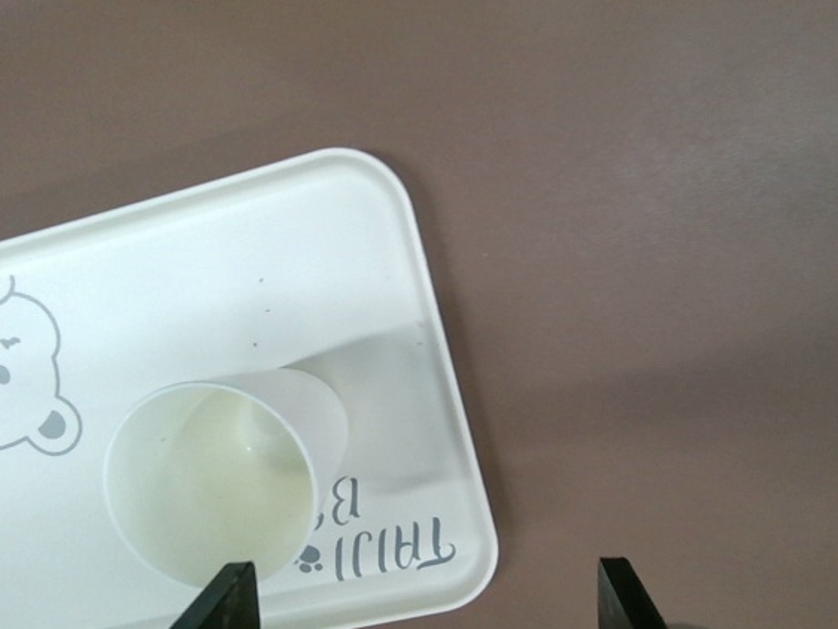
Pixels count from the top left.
Would panning the wrist camera slightly right bring the tray at column 288, row 261 nearer the image centre?
Options: no | yes
no
If you had to point to where the tray at column 288, row 261 isn't, would you point right or left of centre?
Options: left | right
right
Moving the cup at column 221, row 465 the least distance sideways to touch a side border, which border, left or right, would it touch?
Options: left | right
left
